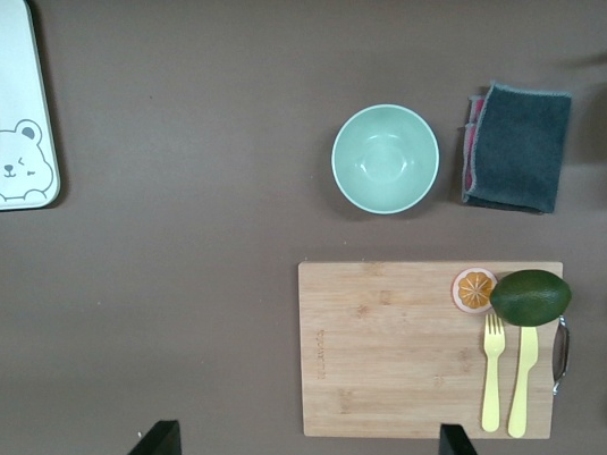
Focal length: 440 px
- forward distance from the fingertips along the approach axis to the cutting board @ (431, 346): 39.5 centimetres
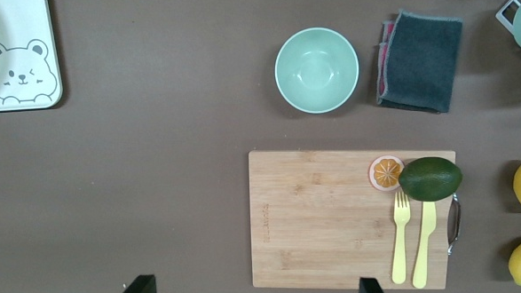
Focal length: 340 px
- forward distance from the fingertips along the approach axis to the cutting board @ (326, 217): 39.8 centimetres
